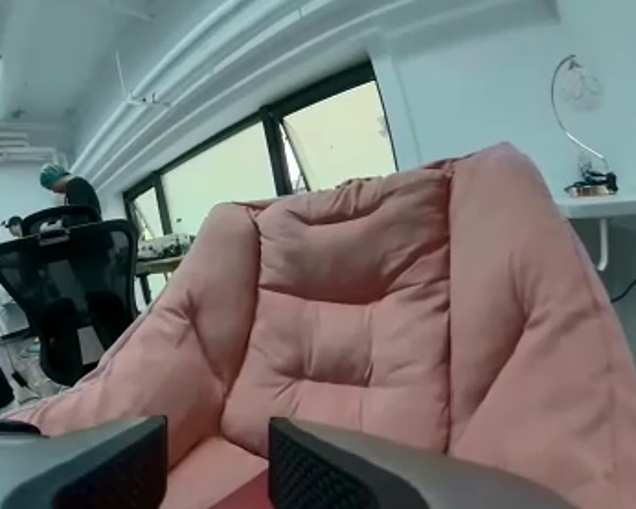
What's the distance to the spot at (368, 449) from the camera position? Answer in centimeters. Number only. 8.0
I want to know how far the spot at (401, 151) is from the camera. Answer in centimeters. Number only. 149.8
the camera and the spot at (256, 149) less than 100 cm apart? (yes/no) no
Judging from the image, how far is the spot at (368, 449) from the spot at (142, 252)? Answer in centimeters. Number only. 199.8
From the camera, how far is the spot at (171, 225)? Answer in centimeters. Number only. 292.6
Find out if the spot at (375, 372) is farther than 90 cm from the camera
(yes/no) no
